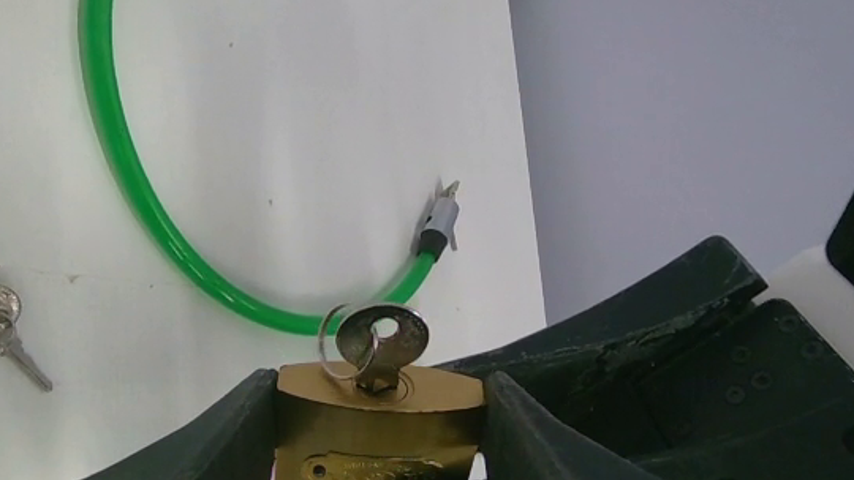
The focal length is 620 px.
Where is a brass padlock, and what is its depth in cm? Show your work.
Position in the image: (364, 438)
Endpoints: (278, 413), (482, 419)
Size in pixels = sqrt((482 - 278)^2 + (419 - 413)^2) = 204 px
True size ≈ 4.7 cm
Depth = focal length * true size / size in pixels = 620 * 4.7 / 204 = 14.3 cm
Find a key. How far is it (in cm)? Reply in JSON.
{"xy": [2, 343], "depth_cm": 24.0}
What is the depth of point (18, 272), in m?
0.25
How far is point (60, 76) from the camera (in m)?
0.28
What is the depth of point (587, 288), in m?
0.68
